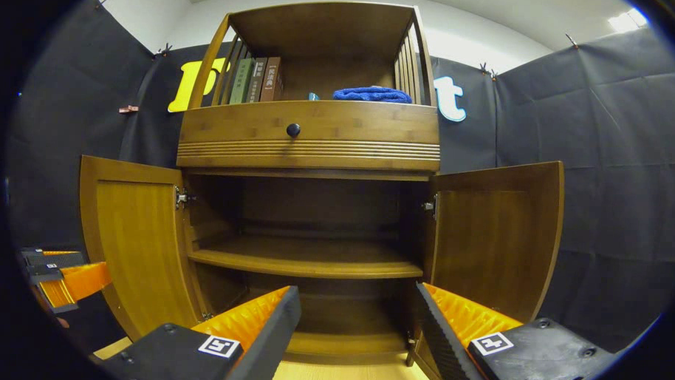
**Question:** depth from camera for the double-door shoe cabinet located at column 309, row 140
A rough figure will do.
**Answer:** The depth is 0.43m.

**Question:** depth from camera for the spot at column 248, row 71
A rough figure will do.
**Answer:** The depth is 0.64m.

**Question:** depth from camera for the spot at column 519, row 33
A rough figure will do.
**Answer:** The depth is 1.25m.

**Question:** depth from camera for the spot at column 354, row 62
A rough figure will do.
**Answer:** The depth is 0.83m.

